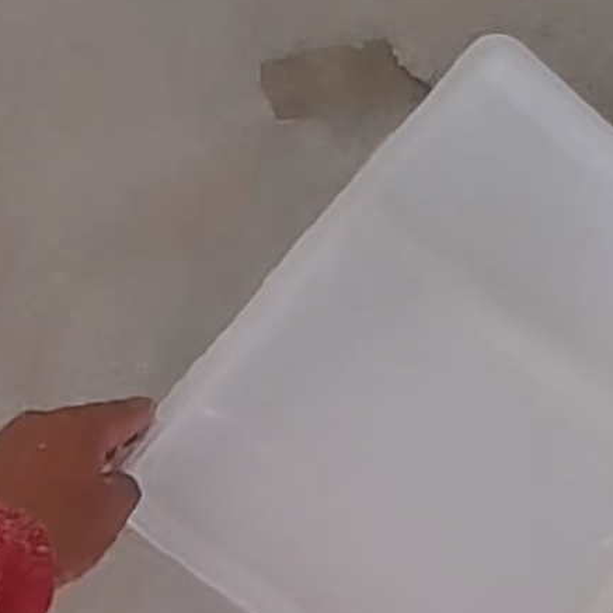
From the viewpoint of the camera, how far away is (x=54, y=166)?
25.27 inches

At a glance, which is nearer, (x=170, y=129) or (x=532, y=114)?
(x=532, y=114)

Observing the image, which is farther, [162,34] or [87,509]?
[162,34]

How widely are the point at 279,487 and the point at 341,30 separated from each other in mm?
307

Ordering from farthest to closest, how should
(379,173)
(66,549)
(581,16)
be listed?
(581,16)
(379,173)
(66,549)

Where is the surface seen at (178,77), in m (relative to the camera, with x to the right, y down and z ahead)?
(-0.083, -0.155, 0.638)

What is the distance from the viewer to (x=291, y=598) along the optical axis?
0.543m

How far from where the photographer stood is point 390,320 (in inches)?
21.91

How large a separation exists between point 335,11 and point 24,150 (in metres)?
0.225

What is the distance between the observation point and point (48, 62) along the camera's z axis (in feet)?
2.089

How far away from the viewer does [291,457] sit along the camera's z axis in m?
0.548

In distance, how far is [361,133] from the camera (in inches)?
24.82

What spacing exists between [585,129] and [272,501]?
0.957ft

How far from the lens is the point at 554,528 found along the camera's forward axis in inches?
21.88

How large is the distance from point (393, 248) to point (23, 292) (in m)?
0.254

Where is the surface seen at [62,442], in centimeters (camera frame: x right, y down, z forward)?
(-11.2, 6.3, 47.3)

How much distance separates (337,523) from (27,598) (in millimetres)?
188

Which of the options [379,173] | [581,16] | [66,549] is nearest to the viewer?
[66,549]

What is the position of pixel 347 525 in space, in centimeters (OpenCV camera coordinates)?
(2.6, 12.6, 55.2)

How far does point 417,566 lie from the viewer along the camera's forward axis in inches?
21.75

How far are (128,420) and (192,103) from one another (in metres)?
0.234

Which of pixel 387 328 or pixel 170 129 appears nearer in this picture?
pixel 387 328

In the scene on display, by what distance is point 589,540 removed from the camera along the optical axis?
553mm
